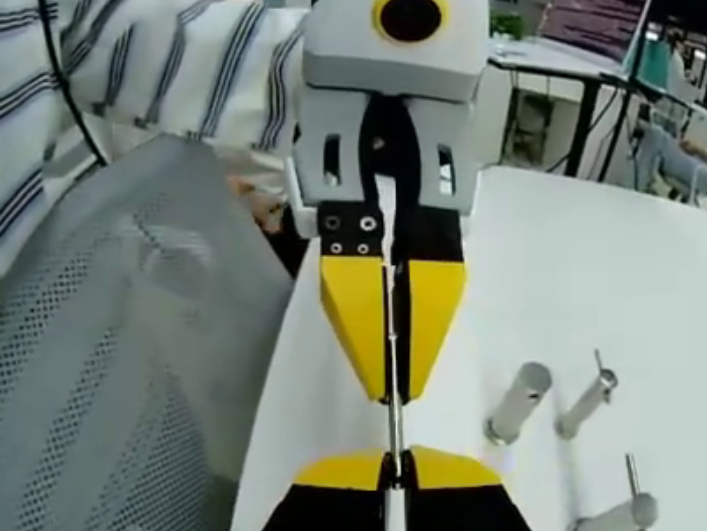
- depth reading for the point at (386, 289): 0.4 feet
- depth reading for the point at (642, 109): 5.6 feet
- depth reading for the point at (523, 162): 7.1 feet
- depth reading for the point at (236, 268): 0.9 feet
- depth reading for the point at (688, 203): 4.4 feet
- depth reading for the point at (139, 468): 0.6 feet
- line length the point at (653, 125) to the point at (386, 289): 7.5 feet
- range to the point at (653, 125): 4.8 feet
